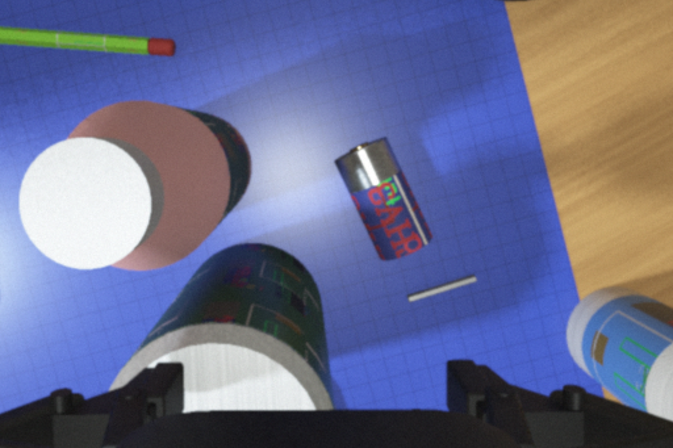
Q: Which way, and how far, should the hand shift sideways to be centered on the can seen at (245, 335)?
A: left 1.9 centimetres
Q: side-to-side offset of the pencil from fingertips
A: left 11.7 centimetres
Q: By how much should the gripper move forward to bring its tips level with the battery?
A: 10.3 centimetres
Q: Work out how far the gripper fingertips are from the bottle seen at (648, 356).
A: 14.7 centimetres
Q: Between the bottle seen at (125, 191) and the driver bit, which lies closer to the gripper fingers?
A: the bottle
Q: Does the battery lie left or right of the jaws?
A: right
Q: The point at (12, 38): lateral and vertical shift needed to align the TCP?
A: left 13.8 centimetres, then up 10.8 centimetres
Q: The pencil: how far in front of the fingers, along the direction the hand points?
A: 11.8 centimetres
